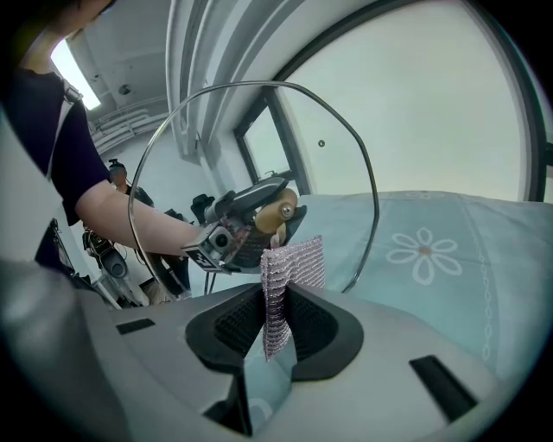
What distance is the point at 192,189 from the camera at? 2.404 metres
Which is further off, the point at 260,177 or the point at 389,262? The point at 260,177
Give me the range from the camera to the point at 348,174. 0.888 metres
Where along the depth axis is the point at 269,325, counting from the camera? 0.092 metres
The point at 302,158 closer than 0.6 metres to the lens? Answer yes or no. No
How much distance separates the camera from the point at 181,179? 2.274 metres
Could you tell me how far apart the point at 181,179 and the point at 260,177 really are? 1.722 metres
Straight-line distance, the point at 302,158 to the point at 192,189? 2.326 metres
